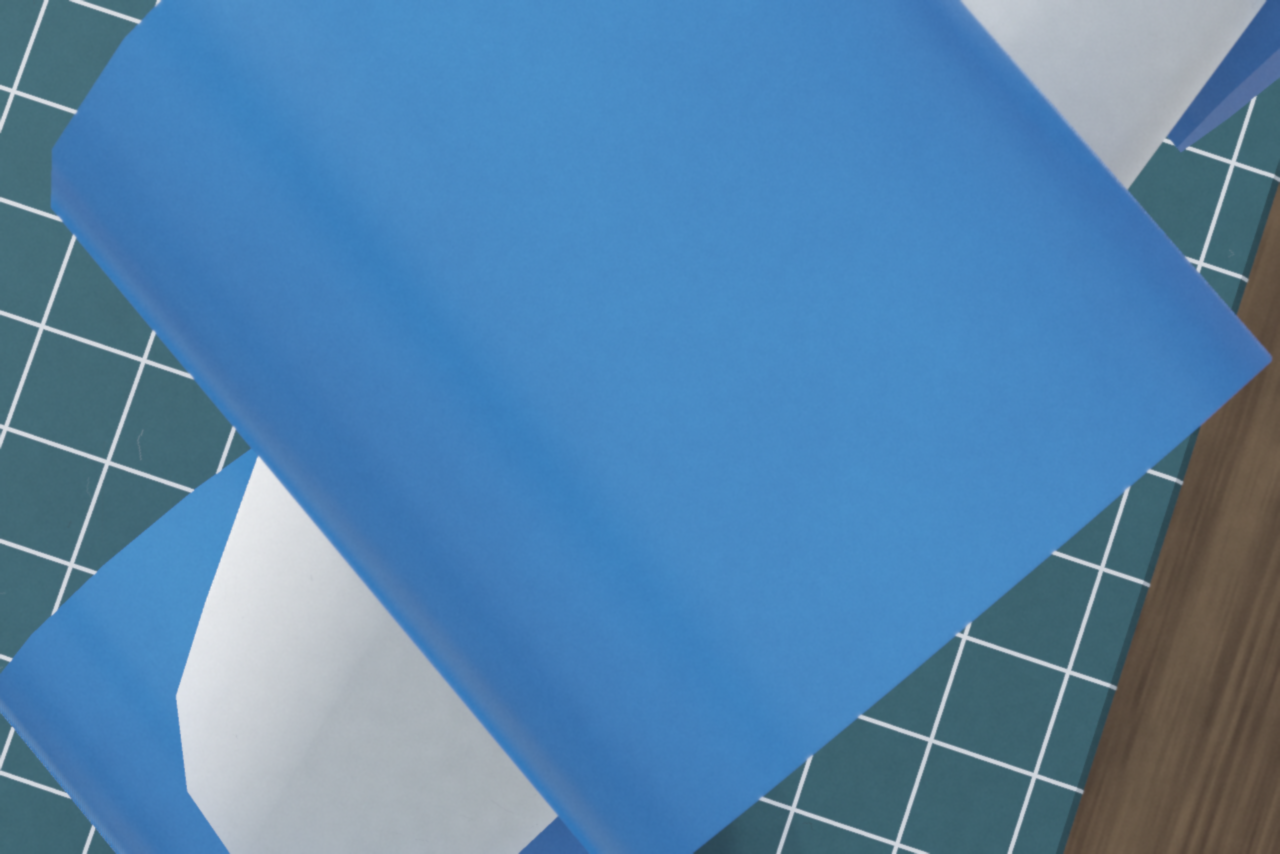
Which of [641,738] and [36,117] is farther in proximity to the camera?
[36,117]

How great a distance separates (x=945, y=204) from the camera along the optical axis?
364 millimetres

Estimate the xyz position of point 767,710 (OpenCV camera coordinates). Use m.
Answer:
(0.013, 0.029, 0.358)

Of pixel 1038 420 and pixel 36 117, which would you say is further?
pixel 36 117

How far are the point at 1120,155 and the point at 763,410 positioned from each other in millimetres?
90

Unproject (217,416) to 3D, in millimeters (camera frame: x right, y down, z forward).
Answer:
(-103, -3, 869)

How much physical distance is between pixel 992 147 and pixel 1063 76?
0.130 feet

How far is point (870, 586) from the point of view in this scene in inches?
13.92

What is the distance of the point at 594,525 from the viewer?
0.36m

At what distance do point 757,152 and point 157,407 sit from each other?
52.8 cm

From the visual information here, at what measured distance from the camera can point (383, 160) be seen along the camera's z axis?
361mm

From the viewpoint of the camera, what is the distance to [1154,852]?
1.61 metres

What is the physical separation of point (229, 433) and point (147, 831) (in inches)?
9.02

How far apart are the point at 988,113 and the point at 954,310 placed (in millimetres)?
27

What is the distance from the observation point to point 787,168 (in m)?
0.36

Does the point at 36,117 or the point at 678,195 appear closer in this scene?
the point at 678,195

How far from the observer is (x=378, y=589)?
39.6 cm

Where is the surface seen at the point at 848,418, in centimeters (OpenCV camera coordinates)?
(2.1, -0.1, 35.5)

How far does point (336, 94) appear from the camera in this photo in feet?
1.19

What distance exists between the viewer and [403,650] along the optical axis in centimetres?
45.4

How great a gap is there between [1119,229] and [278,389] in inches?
3.59
